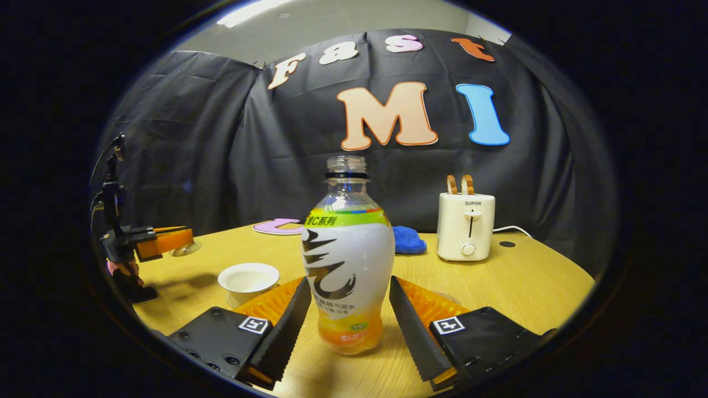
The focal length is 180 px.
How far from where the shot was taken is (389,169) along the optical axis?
698mm

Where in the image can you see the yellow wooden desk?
(525, 287)

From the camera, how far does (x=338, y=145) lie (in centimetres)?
76.3

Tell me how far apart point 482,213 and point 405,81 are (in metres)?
0.69

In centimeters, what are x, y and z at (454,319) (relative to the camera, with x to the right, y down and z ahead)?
(5.3, 7.0, 6.3)

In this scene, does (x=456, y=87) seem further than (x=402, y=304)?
Yes

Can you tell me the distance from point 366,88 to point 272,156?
647 mm

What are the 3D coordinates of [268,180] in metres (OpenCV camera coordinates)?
(-0.491, -0.152, 0.930)

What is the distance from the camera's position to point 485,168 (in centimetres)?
55.5

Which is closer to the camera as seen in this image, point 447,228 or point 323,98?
point 447,228

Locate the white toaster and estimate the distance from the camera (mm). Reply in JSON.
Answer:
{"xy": [465, 226], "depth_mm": 342}

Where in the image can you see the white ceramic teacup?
(248,278)

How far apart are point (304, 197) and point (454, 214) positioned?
717 mm

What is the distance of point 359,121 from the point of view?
2.264 feet

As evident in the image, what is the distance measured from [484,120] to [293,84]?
1.03 m

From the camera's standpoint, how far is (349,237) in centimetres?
8.8

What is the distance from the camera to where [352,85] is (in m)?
0.67

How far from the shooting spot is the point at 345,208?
0.316 ft

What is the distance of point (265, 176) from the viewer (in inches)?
36.65

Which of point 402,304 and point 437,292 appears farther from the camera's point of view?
point 437,292

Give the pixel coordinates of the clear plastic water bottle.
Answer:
[347,260]
